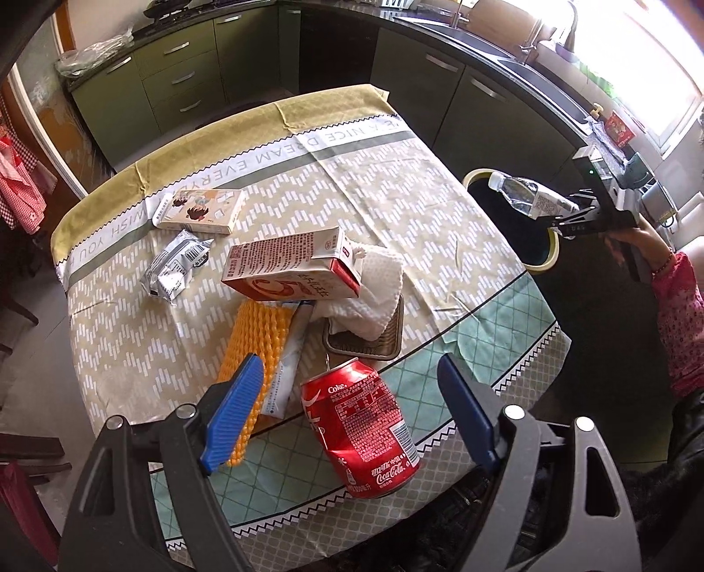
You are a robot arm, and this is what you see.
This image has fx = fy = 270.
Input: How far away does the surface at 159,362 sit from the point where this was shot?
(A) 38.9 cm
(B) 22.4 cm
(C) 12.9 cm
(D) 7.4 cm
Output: (B)
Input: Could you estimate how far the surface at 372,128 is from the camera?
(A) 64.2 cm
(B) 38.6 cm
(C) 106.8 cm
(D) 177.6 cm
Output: (B)
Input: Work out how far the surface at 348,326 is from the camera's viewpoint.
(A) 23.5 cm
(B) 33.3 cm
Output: (A)
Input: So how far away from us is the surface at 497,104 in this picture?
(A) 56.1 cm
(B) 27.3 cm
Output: (A)
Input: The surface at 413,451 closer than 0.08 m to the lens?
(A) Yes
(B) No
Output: (B)
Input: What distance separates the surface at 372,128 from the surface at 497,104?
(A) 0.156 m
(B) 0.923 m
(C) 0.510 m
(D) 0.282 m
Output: (C)
